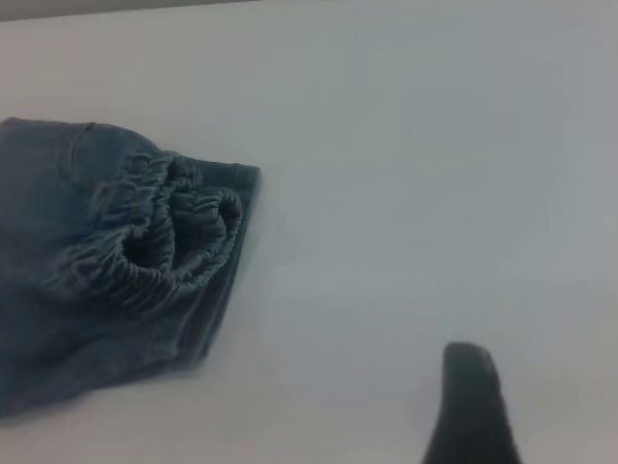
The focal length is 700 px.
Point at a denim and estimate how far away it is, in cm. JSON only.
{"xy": [120, 230], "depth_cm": 45.2}
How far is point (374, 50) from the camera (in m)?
0.686
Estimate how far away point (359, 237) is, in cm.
53.5
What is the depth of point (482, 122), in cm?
60.8
